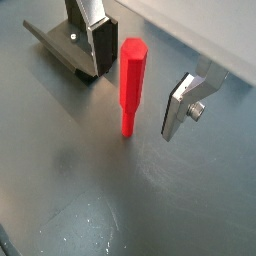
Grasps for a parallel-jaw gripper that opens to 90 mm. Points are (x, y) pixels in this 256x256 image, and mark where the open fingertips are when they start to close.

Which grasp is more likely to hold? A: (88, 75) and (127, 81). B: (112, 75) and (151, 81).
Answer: B

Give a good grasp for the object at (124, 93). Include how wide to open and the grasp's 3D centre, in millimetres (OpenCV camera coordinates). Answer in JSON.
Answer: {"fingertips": [[108, 79], [154, 86]], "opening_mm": 44, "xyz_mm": [6, -32, 150]}

